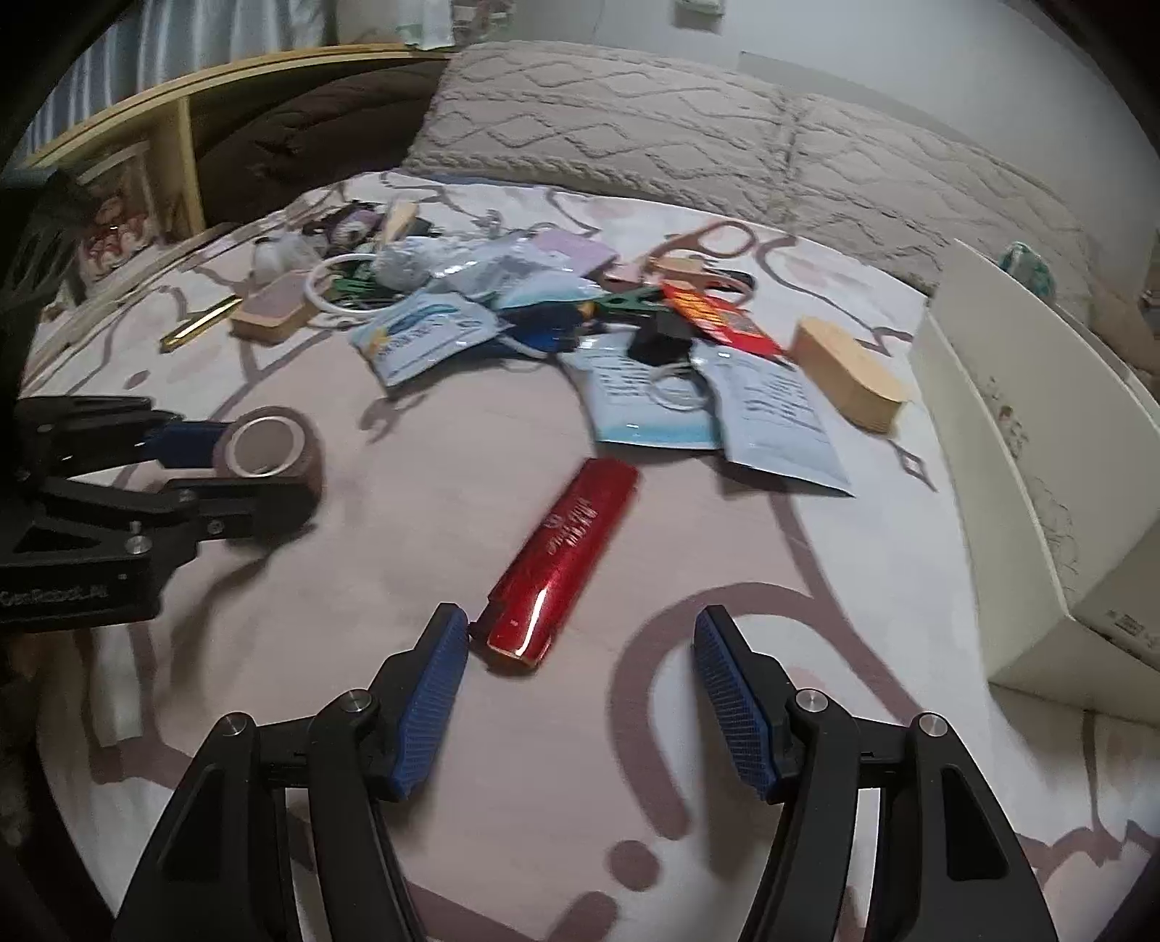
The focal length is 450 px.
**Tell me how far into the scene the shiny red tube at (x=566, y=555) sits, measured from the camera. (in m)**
0.132 m

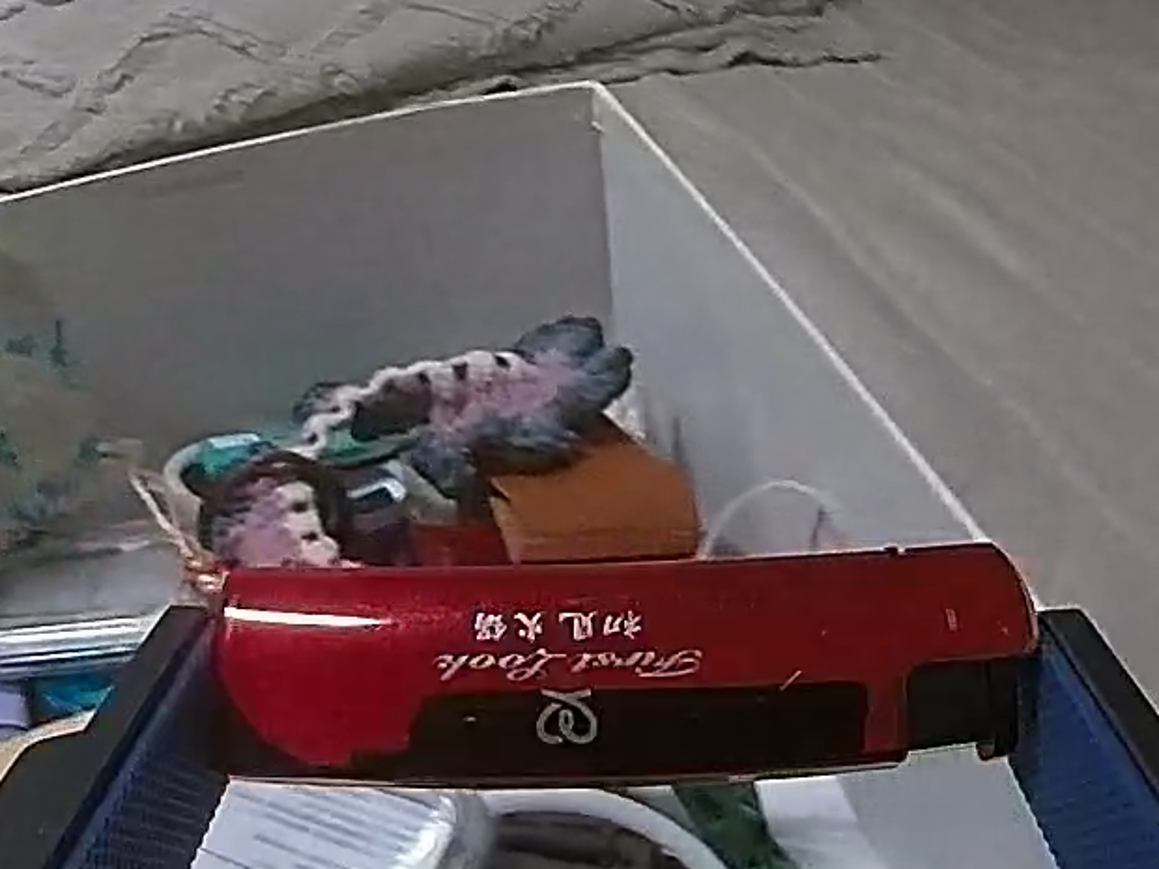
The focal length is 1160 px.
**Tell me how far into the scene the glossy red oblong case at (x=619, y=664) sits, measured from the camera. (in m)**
0.104 m

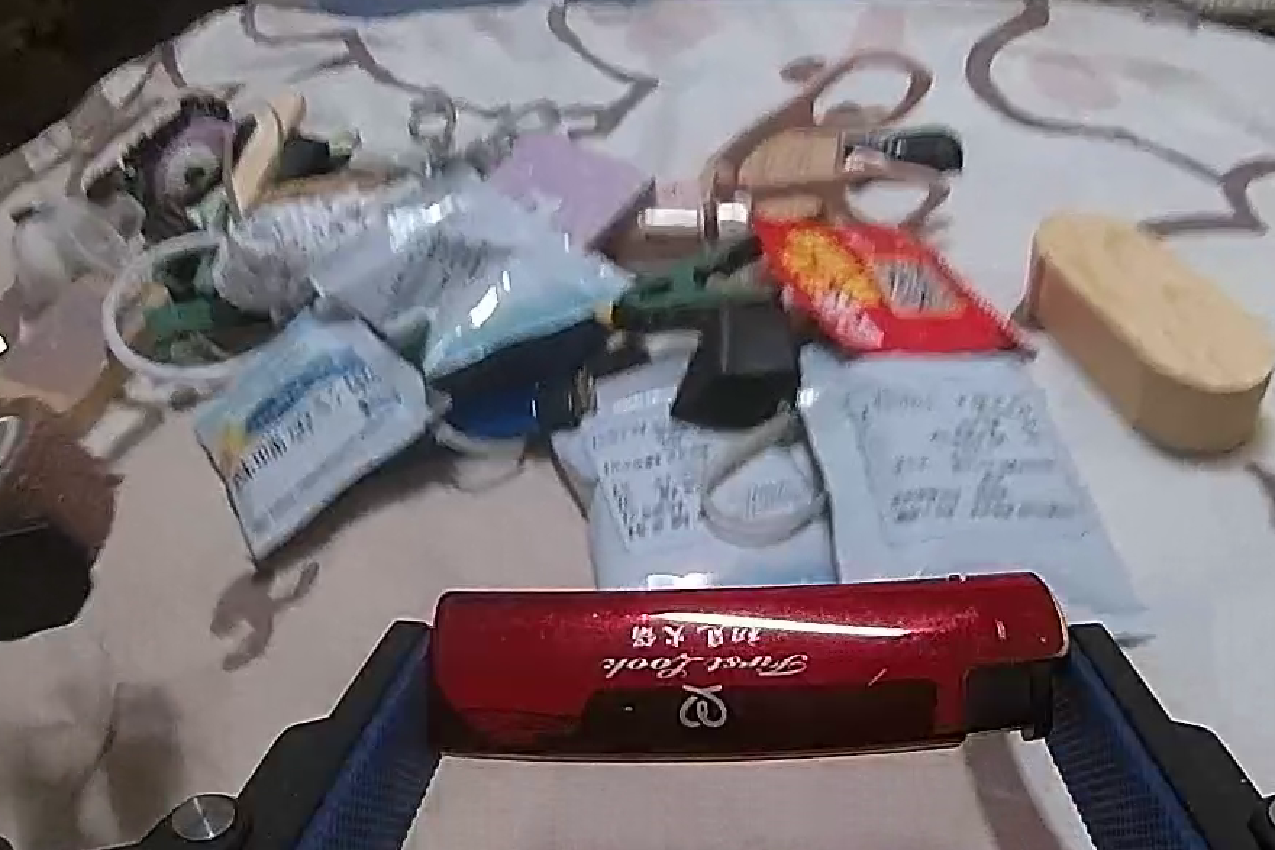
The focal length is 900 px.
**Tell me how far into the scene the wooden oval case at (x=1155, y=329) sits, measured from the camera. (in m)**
0.220 m

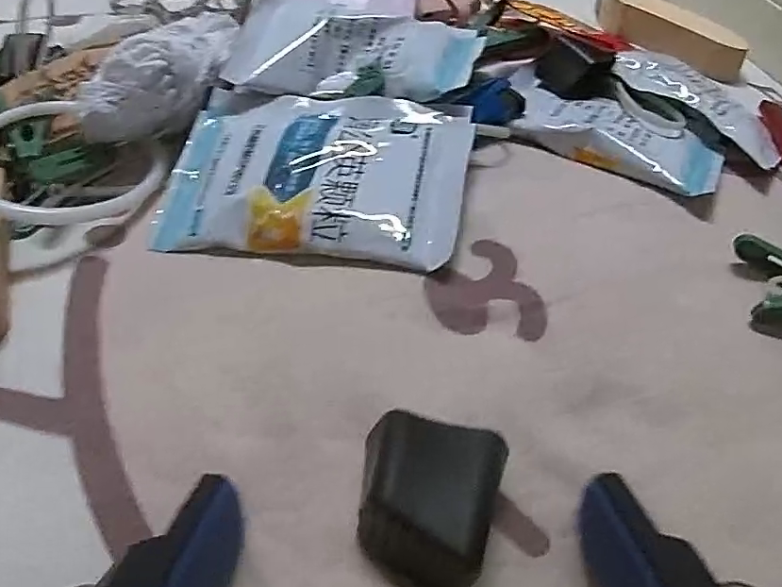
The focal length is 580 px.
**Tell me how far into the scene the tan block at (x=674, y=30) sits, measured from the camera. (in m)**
0.265 m

